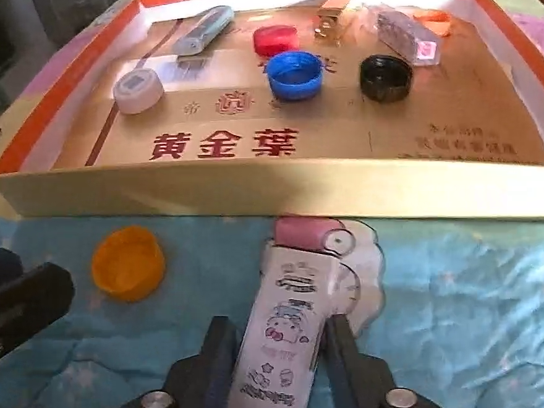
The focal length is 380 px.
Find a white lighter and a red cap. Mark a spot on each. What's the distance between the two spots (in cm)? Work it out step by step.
White lighter: at (277, 359), depth ≈ 11.5 cm
Red cap: at (270, 41), depth ≈ 22.0 cm
Gap in the image plane ≈ 15.9 cm
Depth gap = 22.0 - 11.5 = 10.5 cm
Distance = √(gap in the image plane² + depth gap²) = √(15.9² + 10.5²) = 19.1 cm
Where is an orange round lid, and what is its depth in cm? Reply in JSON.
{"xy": [129, 261], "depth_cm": 14.3}
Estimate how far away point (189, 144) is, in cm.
18.9
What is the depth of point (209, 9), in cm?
29.0
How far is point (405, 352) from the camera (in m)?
0.119
